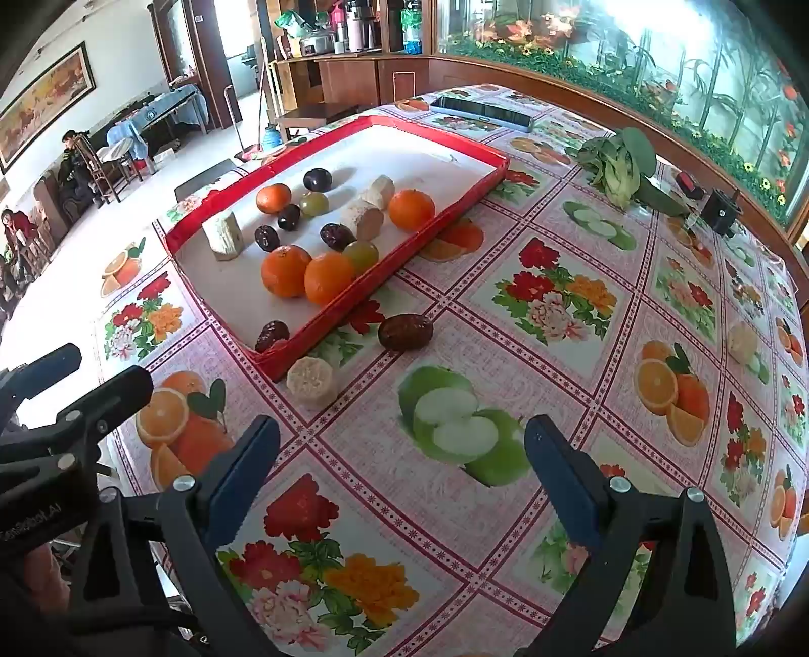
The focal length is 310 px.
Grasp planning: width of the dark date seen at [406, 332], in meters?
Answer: 0.022 meters
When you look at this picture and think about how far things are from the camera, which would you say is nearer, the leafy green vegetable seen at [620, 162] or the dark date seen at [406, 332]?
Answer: The dark date
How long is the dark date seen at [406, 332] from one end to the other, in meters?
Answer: 0.033 meters
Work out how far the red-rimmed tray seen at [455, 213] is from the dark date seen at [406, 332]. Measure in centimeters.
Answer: 11.9 centimeters
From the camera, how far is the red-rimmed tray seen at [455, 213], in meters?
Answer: 0.236 meters
